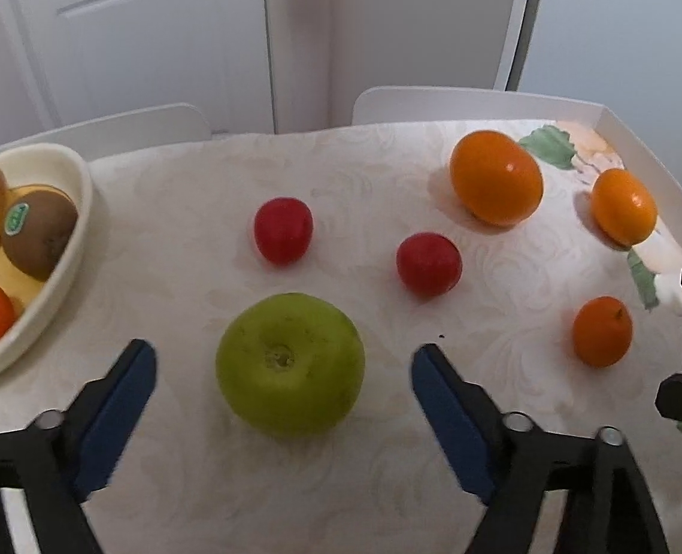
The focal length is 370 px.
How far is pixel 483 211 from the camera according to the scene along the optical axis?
0.648 ft

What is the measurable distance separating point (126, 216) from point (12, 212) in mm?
74

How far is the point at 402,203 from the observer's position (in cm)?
21.9

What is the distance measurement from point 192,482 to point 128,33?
1.138m

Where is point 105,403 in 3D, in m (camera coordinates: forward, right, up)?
(0.069, -0.053, -0.031)

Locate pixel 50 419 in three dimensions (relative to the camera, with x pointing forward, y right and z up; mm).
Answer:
(59, -63, -34)

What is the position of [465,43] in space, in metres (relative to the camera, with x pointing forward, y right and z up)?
(0.357, 0.159, 0.270)

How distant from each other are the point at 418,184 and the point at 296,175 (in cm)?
7.9

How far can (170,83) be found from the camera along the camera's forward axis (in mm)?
932

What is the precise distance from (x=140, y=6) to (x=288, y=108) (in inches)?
23.29

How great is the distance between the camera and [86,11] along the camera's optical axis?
0.641m

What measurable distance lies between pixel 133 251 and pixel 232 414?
0.363 ft

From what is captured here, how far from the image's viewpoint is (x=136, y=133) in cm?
21.7

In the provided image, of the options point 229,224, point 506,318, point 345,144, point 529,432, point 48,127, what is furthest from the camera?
point 48,127

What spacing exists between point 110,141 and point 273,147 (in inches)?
4.81

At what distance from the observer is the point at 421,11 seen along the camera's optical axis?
428 mm

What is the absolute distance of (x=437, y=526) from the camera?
119mm

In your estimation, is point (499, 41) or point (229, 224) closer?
point (229, 224)

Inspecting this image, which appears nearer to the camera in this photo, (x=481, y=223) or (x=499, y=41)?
(x=481, y=223)

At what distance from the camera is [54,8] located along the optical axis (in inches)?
23.05

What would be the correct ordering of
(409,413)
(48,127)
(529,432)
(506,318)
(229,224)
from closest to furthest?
(529,432), (409,413), (506,318), (229,224), (48,127)

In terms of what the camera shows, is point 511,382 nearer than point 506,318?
Yes

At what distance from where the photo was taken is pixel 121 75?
2.796 feet
